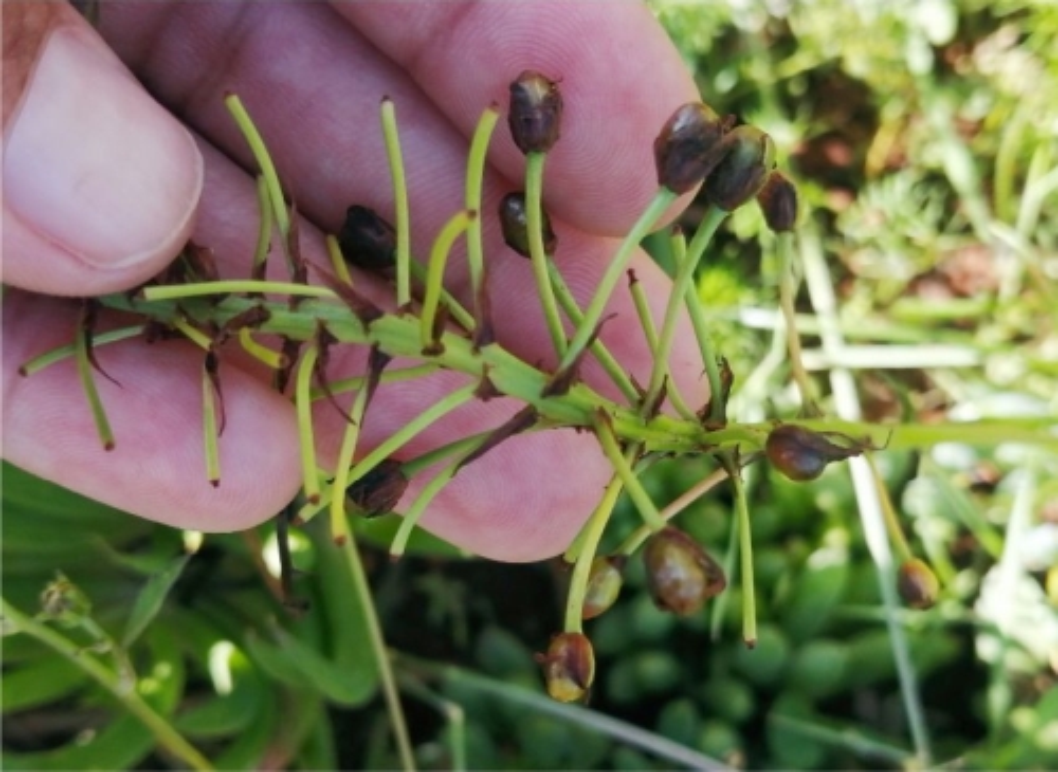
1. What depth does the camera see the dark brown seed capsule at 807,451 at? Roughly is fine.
Roughly 16 cm.
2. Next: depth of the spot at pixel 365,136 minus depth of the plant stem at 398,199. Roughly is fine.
Roughly 6 cm.
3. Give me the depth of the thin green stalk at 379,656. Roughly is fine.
Roughly 25 cm.
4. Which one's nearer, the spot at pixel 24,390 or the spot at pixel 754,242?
The spot at pixel 24,390.
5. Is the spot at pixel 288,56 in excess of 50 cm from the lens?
No.
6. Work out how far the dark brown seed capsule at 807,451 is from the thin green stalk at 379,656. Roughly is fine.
Roughly 10 cm.
